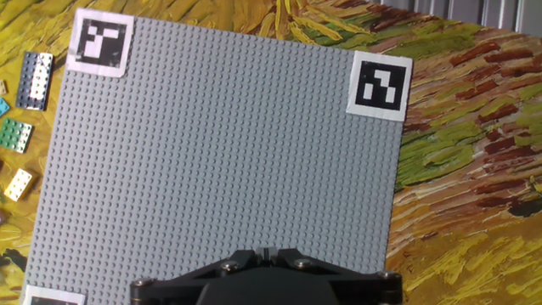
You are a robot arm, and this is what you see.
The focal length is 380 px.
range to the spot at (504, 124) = 42.3 cm
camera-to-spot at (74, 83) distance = 42.8 cm
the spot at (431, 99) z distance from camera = 42.5 cm
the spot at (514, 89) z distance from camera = 42.5 cm
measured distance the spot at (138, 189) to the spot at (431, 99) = 33.6 cm
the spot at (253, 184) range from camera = 41.9 cm
